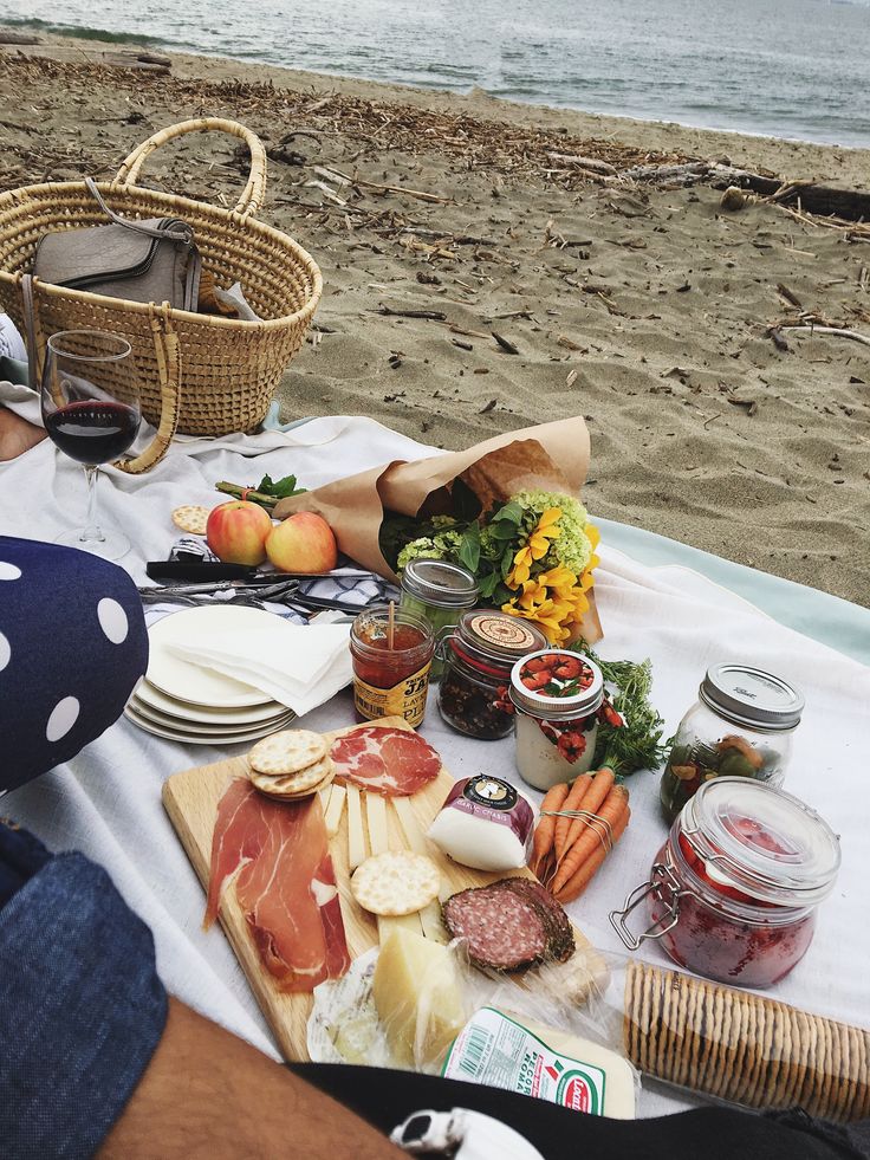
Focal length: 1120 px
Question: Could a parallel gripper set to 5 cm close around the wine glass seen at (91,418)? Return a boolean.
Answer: false

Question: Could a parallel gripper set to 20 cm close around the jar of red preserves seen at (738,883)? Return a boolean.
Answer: true

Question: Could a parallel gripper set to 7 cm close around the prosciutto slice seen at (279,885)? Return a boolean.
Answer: false

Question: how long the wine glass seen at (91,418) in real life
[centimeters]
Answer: 22.6 cm

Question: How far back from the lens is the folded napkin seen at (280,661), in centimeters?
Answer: 94.5 cm

